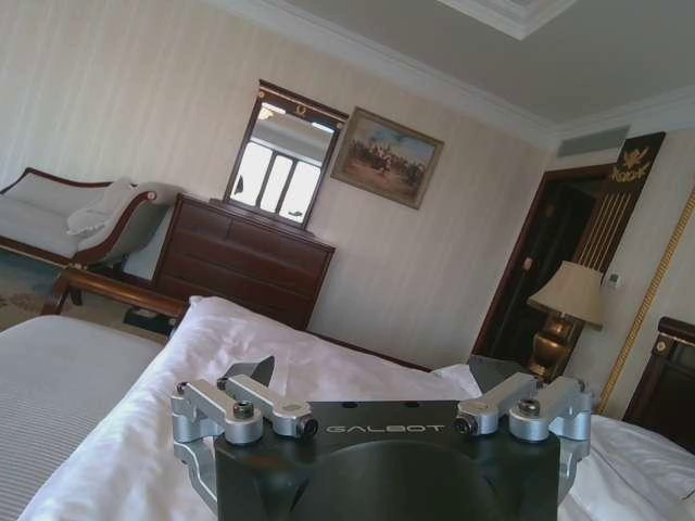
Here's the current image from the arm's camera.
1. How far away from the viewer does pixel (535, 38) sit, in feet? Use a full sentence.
Pixel (535, 38) has a depth from the camera of 8.1 feet.
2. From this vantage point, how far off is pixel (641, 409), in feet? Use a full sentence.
Pixel (641, 409) is at a depth of 6.6 feet.
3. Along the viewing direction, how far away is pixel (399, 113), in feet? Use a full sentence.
The z-distance from the camera to pixel (399, 113) is 11.3 feet.
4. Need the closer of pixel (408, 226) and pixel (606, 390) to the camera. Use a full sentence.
Of the two, pixel (408, 226) and pixel (606, 390), the one nearest the camera is pixel (606, 390).
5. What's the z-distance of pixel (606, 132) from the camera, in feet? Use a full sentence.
The distance between the lens and pixel (606, 132) is 10.0 feet.
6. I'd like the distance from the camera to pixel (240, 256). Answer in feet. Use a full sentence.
Pixel (240, 256) has a depth from the camera of 9.8 feet.
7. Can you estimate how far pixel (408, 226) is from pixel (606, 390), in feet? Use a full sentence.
Pixel (408, 226) lies at a distance from pixel (606, 390) of about 6.1 feet.
